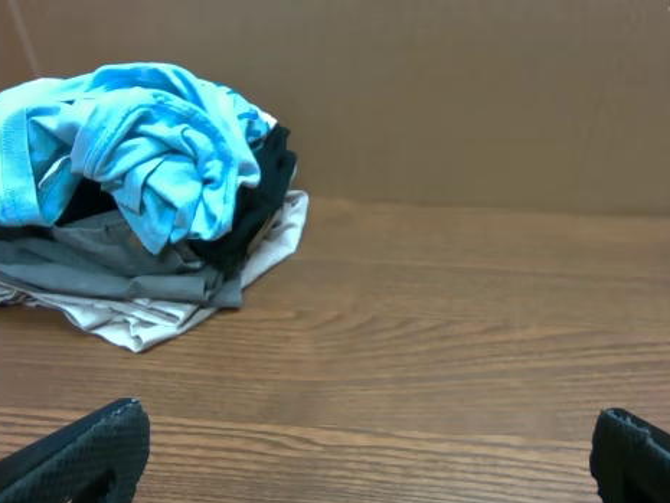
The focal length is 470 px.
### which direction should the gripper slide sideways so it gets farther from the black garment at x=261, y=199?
right

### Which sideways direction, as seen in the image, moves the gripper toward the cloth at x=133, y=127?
left

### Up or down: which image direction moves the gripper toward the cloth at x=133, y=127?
up

